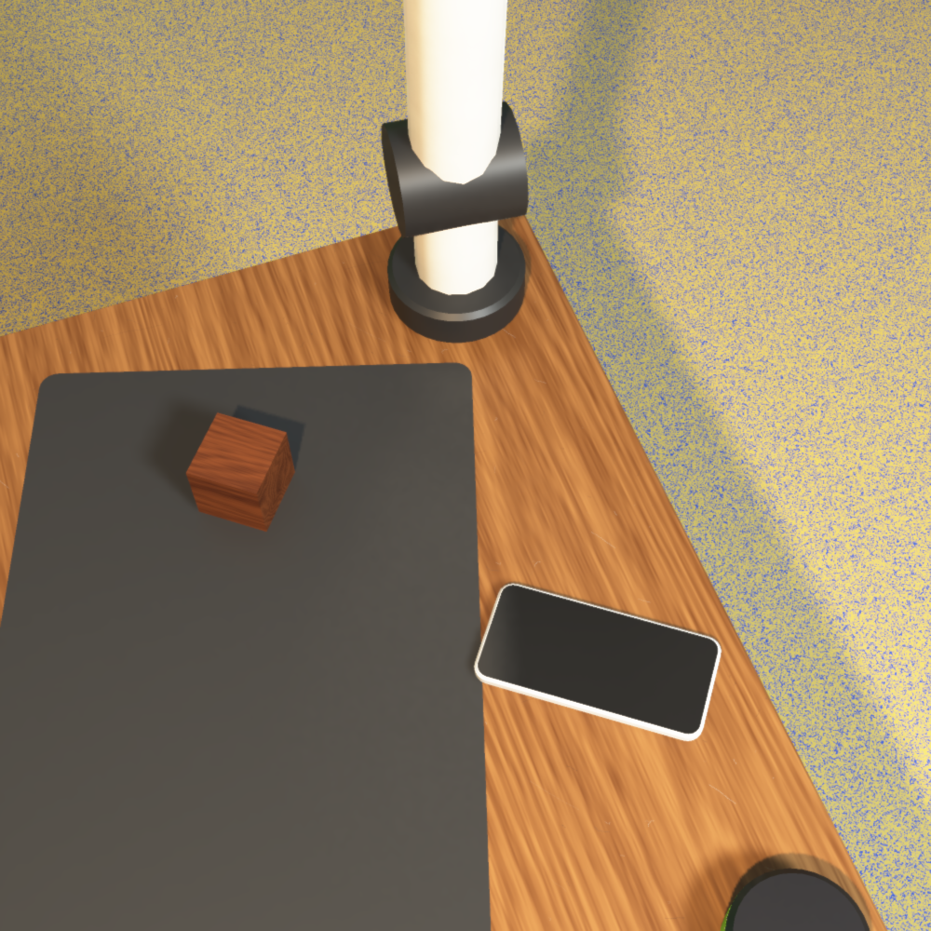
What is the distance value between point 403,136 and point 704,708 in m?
0.432

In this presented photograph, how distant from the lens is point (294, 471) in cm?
102.8

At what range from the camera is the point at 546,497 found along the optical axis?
40.02 inches

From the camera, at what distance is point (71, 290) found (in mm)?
2174

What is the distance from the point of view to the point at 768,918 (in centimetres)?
82.4

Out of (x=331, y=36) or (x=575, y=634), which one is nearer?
(x=575, y=634)

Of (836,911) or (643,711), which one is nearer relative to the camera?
(836,911)

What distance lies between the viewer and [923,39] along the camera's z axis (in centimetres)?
244.5

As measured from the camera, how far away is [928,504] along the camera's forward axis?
6.417ft

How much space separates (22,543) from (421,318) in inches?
13.08

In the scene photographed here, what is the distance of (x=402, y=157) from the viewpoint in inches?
37.73

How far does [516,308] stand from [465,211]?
0.428ft

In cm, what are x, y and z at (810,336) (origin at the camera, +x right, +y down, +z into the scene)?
(51.4, -19.2, 211.1)

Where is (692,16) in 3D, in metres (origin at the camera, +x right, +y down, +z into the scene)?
(0.397, -0.787, 2.483)

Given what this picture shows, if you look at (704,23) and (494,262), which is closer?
(494,262)

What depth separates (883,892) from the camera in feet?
5.501

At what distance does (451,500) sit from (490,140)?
0.832ft

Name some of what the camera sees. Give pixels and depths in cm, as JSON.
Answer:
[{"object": "block", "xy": [241, 471], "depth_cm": 96.8}]
